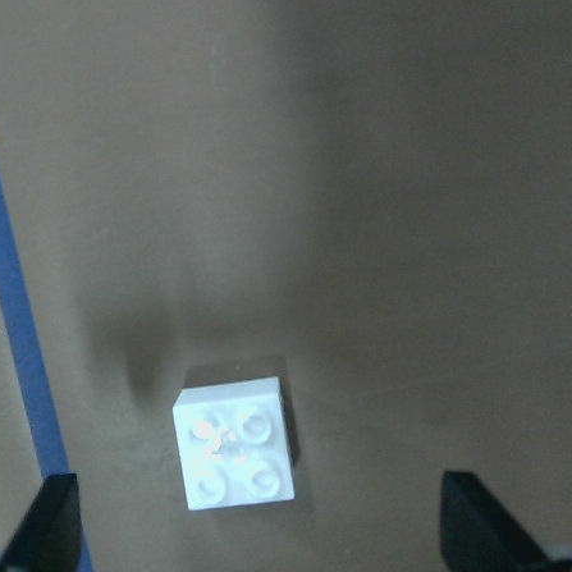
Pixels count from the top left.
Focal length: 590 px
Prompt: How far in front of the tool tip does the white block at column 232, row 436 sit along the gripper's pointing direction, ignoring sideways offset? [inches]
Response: Around 0.6 inches forward.

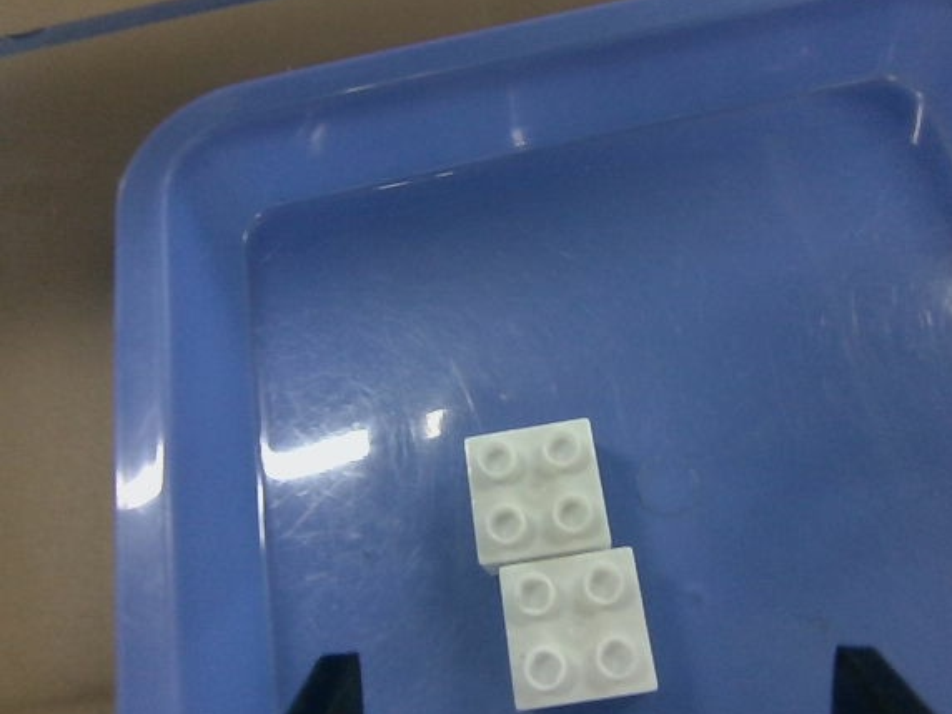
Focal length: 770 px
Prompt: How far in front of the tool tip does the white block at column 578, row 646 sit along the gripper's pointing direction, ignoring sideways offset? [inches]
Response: Around 2.0 inches forward.

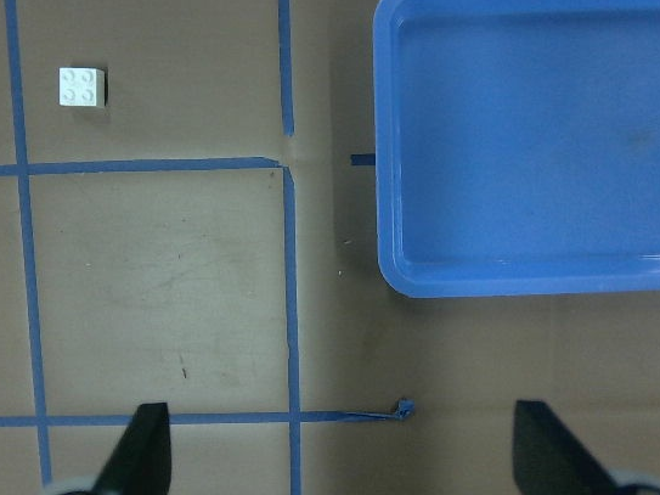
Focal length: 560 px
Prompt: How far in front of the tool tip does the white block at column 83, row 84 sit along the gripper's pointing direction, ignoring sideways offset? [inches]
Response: Around 13.3 inches forward.

